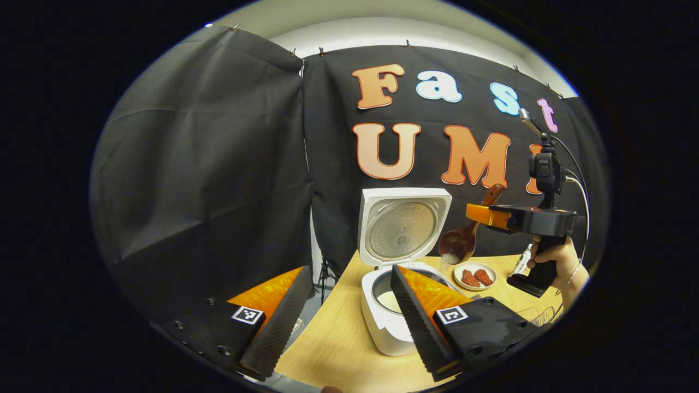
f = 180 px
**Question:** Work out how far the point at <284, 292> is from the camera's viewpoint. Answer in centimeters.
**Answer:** approx. 9.9 cm

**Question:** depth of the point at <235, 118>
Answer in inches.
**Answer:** approx. 18.9 in

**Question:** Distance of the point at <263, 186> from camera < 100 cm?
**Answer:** yes

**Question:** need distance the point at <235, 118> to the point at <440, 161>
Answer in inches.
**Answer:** approx. 35.3 in

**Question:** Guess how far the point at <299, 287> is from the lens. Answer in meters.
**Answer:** approx. 0.118 m

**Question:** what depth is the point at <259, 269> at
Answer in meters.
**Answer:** approx. 0.618 m

